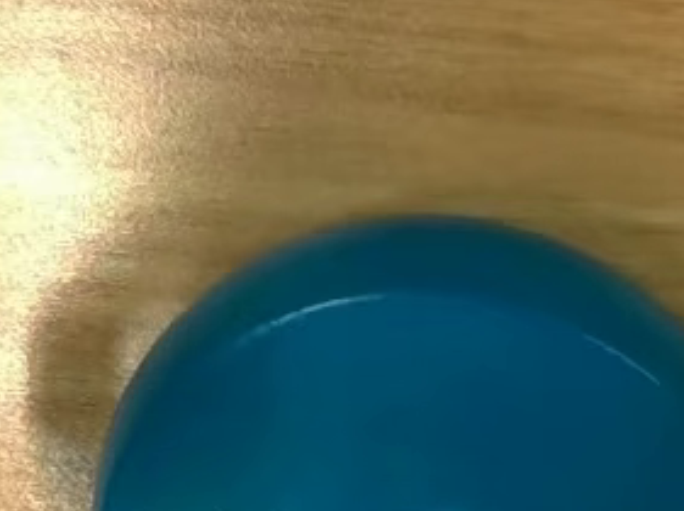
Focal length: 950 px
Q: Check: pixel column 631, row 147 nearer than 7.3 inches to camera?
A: yep
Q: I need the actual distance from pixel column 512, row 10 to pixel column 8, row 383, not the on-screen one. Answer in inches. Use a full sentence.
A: The vector from pixel column 512, row 10 to pixel column 8, row 383 has a length of 2.8 inches.
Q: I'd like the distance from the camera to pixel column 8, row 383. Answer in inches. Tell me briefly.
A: Pixel column 8, row 383 sits 4.4 inches from the camera.
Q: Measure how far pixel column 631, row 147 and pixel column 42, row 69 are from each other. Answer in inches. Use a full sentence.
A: A string stretched from pixel column 631, row 147 to pixel column 42, row 69 would measure 2.5 inches.
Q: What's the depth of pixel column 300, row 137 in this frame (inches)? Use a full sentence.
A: Looking through the camera, pixel column 300, row 137 is about 3.9 inches away.
